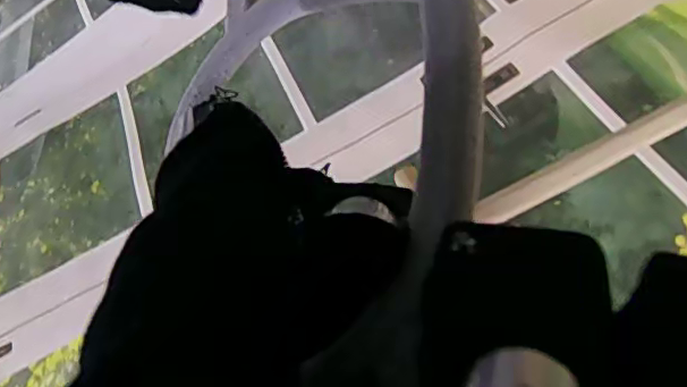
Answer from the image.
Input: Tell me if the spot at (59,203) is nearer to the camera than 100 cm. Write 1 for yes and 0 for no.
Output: 1
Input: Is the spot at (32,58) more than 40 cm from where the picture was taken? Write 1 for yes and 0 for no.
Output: 1
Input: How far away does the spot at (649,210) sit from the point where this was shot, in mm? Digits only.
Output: 455
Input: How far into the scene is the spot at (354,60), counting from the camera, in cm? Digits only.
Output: 61.2
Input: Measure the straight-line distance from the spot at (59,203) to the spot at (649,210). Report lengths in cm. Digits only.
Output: 55.1
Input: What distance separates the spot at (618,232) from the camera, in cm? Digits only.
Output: 45.4
